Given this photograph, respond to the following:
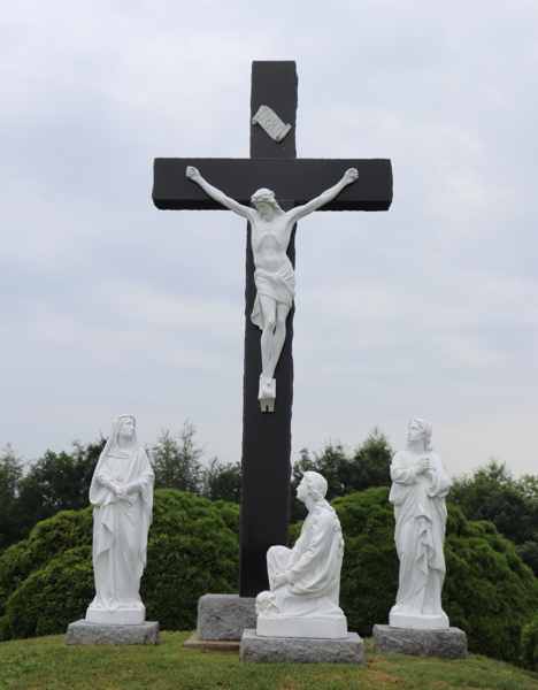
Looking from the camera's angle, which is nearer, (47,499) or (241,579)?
(241,579)

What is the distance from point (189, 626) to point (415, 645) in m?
4.59

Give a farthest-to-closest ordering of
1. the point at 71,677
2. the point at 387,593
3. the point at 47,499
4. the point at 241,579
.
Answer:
the point at 47,499 > the point at 387,593 > the point at 241,579 > the point at 71,677

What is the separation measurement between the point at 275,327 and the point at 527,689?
3731 mm

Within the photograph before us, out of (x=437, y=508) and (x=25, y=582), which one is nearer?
(x=437, y=508)

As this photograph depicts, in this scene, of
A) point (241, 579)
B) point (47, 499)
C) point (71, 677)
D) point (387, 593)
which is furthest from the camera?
point (47, 499)

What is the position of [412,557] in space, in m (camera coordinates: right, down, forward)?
(1.39, 2.06, 7.38)

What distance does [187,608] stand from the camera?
34.9ft

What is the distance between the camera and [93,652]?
21.1 ft

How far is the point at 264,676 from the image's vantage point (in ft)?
17.9

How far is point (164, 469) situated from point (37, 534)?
10726 mm

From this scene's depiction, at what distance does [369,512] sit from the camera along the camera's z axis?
36.3 feet

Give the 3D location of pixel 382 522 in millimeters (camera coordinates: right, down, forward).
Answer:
(1625, 2549, 10922)

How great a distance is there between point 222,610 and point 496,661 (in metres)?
2.80

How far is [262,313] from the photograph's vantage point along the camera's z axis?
739cm

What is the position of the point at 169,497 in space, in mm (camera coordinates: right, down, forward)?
(-1544, 2366, 11820)

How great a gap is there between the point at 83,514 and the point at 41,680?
6205 millimetres

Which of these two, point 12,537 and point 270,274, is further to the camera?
point 12,537

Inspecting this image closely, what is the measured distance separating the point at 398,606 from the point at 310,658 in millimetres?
1828

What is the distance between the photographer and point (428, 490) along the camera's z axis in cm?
743

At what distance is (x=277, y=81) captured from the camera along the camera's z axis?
315 inches

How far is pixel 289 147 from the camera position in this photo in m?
7.89

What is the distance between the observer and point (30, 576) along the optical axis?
432 inches
